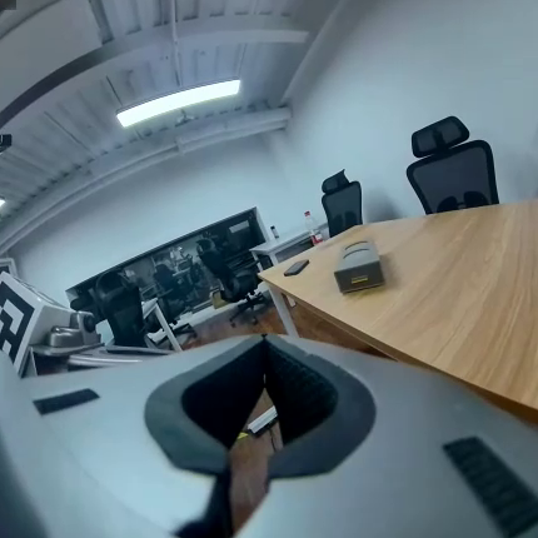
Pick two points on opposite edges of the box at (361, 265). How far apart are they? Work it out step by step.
Real size ≈ 11.5 cm
Endpoints: (335, 272), (380, 261)
Size in pixels = √((380 - 335)² + (272 - 261)²) = 46 px
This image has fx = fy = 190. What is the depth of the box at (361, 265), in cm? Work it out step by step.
Distance = focal length × real size / size in pixels = 190 × 11.5 / 46 = 47.5 cm
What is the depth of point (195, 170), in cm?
279.2
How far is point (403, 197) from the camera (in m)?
1.561
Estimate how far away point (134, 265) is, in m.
2.648
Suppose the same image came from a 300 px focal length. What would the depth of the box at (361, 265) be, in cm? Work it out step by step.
Distance = focal length × real size / size in pixels = 300 × 11.5 / 46 = 75.0 cm
